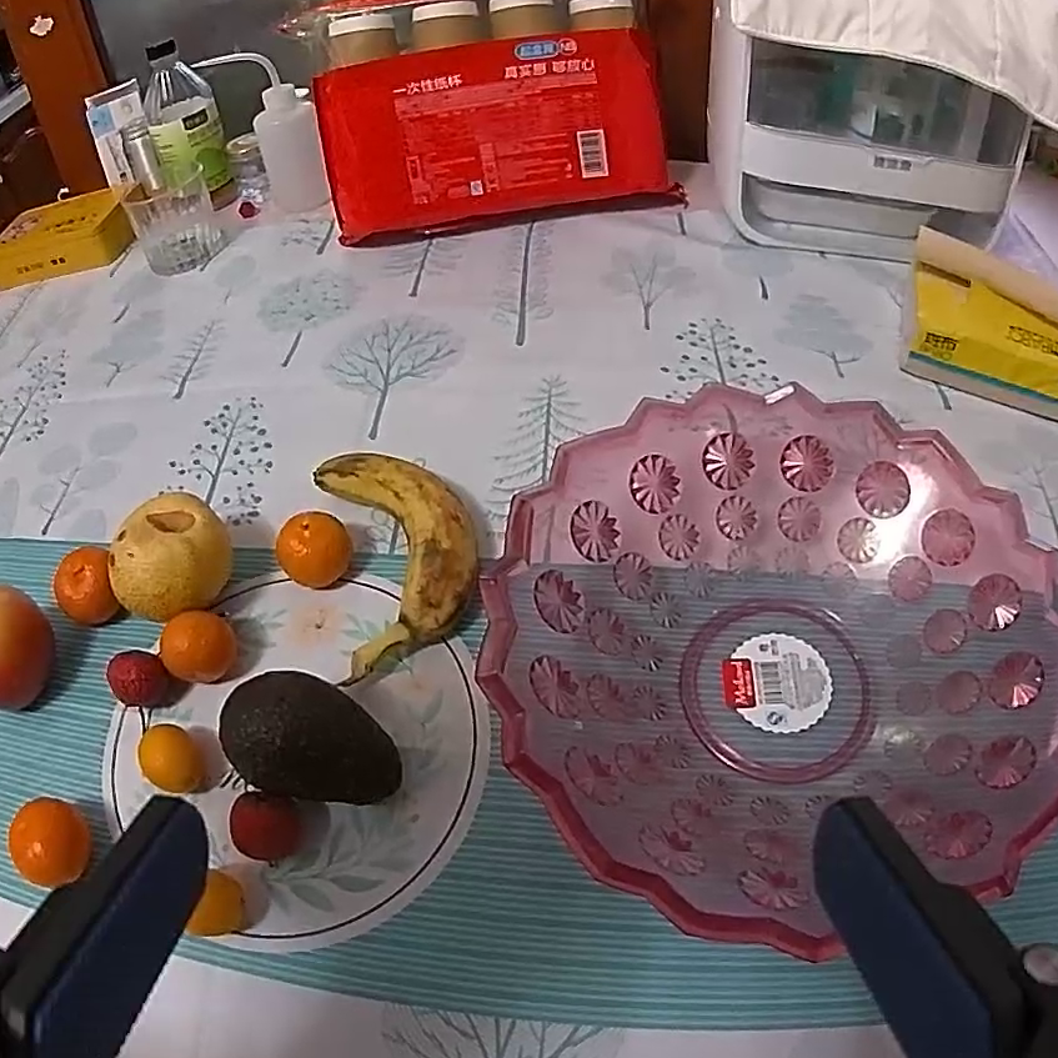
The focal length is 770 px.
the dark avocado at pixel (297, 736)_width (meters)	0.053
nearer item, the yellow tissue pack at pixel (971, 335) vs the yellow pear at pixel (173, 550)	yellow pear
